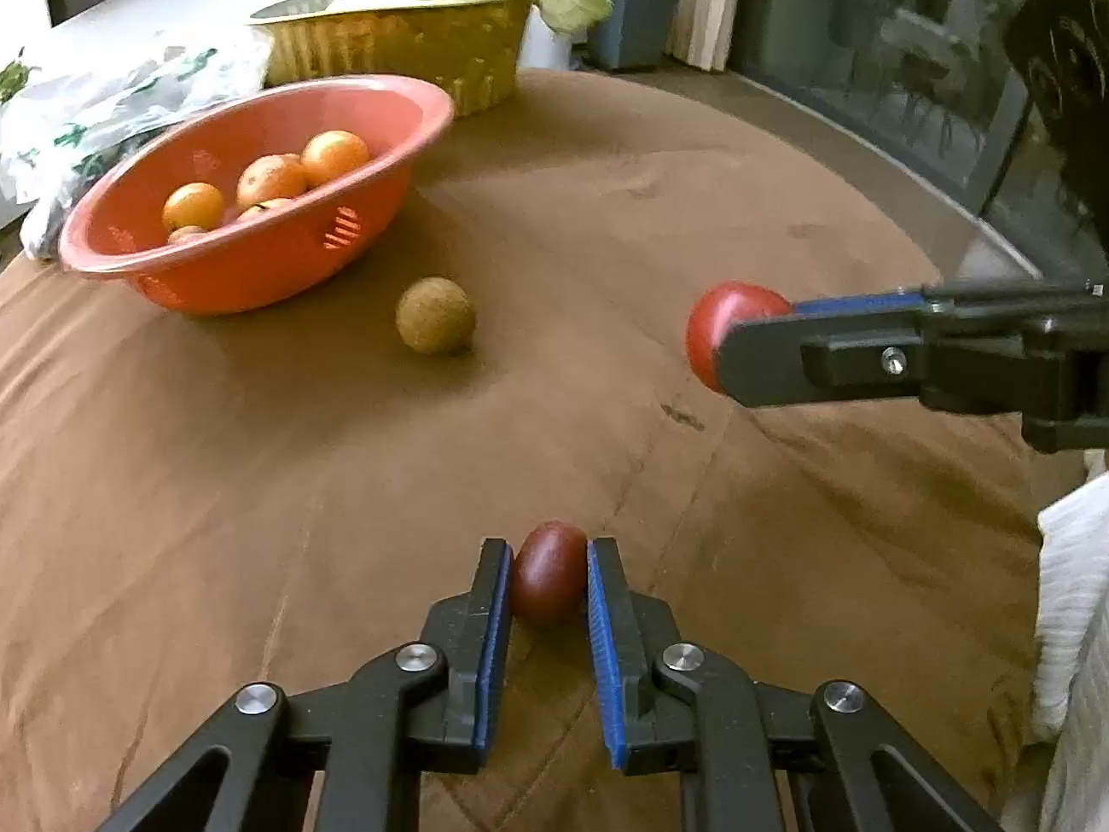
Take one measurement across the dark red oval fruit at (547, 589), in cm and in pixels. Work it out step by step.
Physical size ≈ 2.6 cm
Opposite edges: (545, 626), (552, 522)
Size in the image = √((552 − 545)² + (626 − 522)²) = 104 px
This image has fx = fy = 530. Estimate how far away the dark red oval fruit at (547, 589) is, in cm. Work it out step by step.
Distance from the camera = focal length × physical size ÷ size in the image = 530 × 2.6 ÷ 104 = 13.2 cm
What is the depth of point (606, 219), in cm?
27.6
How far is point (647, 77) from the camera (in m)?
2.132
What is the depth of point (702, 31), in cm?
210.4
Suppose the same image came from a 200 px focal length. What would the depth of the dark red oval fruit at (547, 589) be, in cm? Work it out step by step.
Distance from the camera = focal length × physical size ÷ size in the image = 200 × 2.6 ÷ 104 = 5.0 cm
